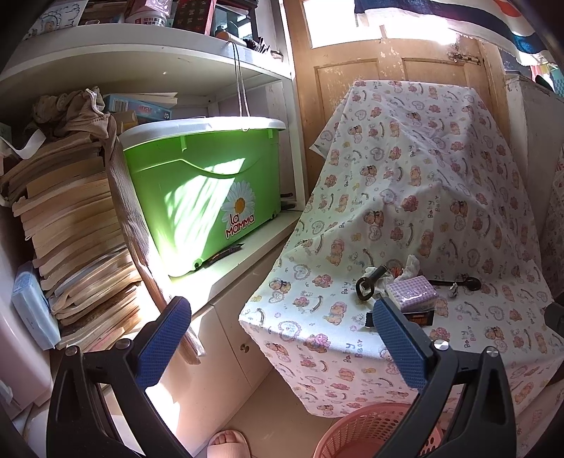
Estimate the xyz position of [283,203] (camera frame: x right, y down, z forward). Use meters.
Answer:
(0.009, -0.100, 0.678)

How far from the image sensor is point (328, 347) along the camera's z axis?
239 millimetres

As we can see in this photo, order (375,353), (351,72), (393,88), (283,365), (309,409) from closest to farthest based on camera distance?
(375,353) < (283,365) < (309,409) < (393,88) < (351,72)

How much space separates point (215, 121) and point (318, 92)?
0.50 m

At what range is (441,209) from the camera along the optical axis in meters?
0.30

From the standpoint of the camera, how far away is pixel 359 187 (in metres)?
0.42

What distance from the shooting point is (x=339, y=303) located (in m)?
0.31

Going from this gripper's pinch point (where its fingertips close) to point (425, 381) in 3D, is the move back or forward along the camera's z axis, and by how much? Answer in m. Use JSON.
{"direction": "back", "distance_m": 0.082}

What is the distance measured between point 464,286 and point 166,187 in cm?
53.1

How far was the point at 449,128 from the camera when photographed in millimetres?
343

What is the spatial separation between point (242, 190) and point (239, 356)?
38.4 centimetres

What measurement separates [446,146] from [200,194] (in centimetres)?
52.2

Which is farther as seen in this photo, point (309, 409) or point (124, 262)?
point (309, 409)

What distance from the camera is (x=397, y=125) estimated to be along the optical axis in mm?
381

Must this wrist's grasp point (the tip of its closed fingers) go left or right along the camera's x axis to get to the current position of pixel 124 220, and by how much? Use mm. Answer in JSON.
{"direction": "left", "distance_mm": 215}

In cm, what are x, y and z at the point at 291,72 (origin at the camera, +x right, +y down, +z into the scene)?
(3.1, -46.5, 49.3)

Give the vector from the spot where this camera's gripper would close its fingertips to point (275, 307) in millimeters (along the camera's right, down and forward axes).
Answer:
(-7, 76, 188)

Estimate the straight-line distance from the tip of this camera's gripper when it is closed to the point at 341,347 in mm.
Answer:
163

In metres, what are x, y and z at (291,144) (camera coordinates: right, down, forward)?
(0.031, -0.261, 0.590)

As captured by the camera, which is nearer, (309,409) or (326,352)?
(326,352)

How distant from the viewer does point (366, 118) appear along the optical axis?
44.9 cm

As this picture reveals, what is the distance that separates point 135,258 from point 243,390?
1.522 feet

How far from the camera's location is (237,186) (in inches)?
17.72

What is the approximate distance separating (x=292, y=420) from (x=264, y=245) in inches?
19.77

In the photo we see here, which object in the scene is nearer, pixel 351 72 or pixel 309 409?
pixel 309 409

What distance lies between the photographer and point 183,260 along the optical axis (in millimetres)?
372

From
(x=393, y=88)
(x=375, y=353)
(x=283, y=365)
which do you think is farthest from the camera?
(x=393, y=88)
